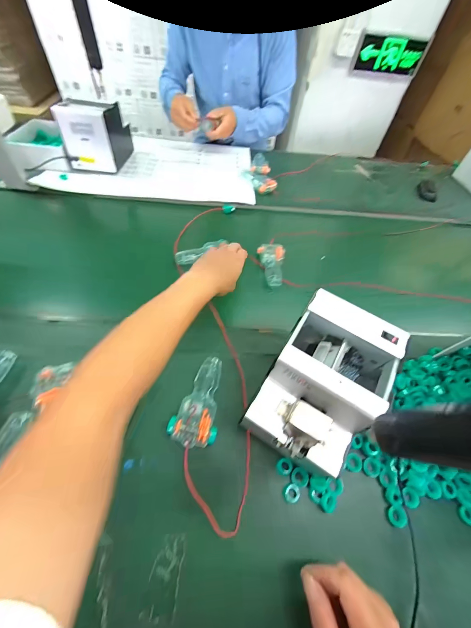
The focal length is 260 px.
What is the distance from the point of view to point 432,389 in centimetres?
41.6

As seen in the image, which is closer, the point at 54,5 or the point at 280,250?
the point at 280,250

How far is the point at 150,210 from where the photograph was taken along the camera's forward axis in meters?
1.001

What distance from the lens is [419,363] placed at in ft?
1.480

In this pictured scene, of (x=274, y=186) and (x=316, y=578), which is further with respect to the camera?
(x=274, y=186)

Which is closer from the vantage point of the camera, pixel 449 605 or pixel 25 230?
pixel 449 605

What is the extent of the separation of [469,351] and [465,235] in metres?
1.231

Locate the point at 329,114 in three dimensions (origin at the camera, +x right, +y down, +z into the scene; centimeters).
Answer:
(53.8, -113.9, 145.4)

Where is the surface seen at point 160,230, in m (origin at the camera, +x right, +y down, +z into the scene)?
(-0.311, -0.345, 1.056)

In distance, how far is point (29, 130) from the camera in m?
0.751

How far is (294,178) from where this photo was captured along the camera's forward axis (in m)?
1.081

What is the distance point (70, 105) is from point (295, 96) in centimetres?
130.5

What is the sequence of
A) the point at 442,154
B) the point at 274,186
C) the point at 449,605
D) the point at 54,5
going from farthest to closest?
the point at 442,154, the point at 54,5, the point at 274,186, the point at 449,605

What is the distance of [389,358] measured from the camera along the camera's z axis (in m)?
0.308

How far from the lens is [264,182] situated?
74.3cm

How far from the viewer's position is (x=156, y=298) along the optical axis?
0.321 meters

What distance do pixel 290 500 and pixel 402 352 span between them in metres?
0.233

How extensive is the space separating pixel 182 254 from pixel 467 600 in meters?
0.656

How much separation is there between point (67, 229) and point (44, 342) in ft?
1.956

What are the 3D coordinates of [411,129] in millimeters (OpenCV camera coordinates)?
(1125, -1177, 1632)

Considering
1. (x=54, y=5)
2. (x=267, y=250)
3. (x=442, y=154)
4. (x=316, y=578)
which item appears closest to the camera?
(x=316, y=578)

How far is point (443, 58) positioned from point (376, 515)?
85.63 inches

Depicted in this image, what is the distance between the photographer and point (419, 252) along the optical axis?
160.5cm
